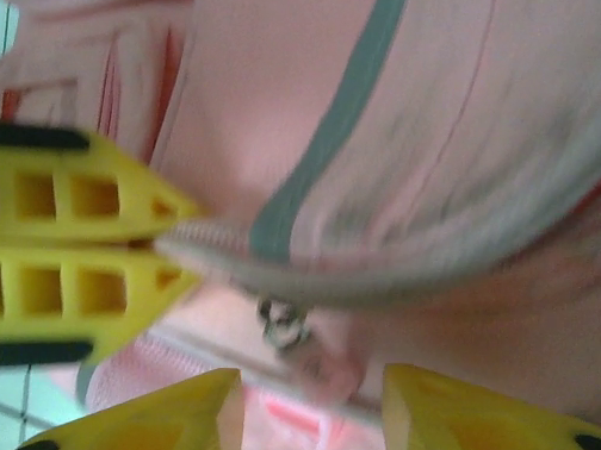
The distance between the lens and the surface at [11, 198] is 9.6 cm.
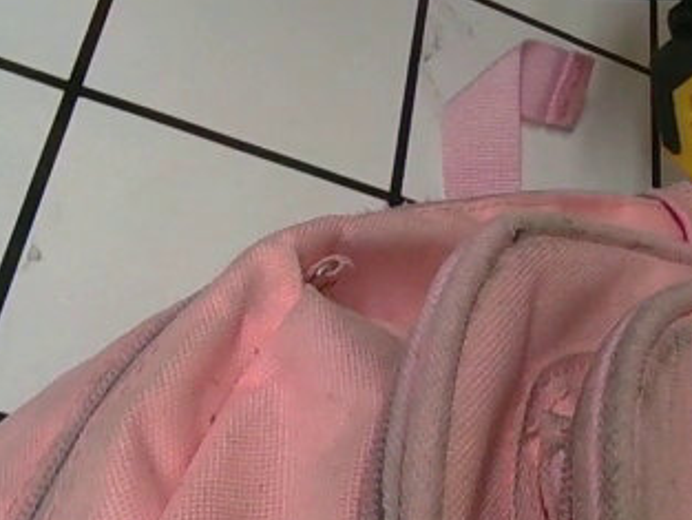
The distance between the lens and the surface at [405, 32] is 31.2 cm.
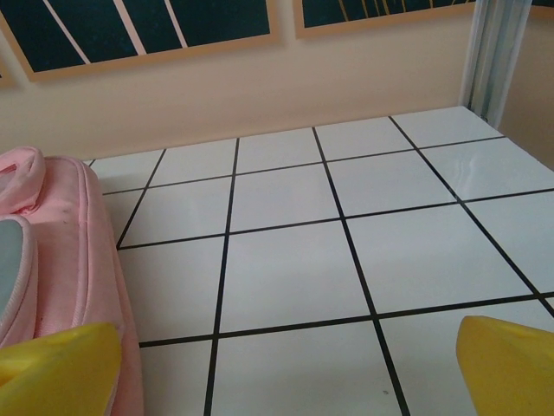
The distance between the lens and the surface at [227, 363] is 19.9 cm.
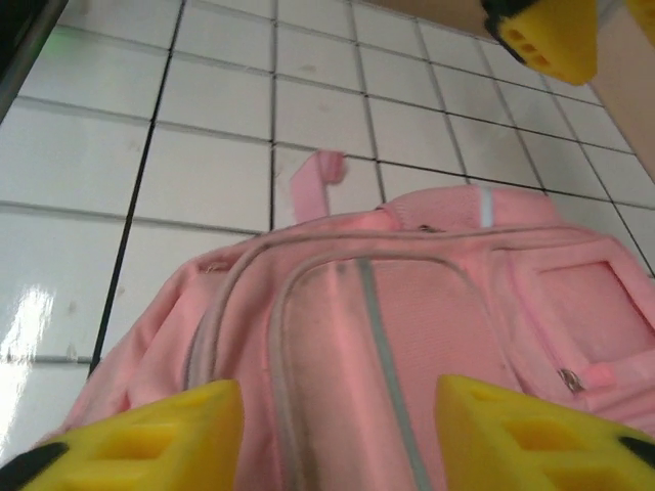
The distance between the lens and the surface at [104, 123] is 31.7 cm.
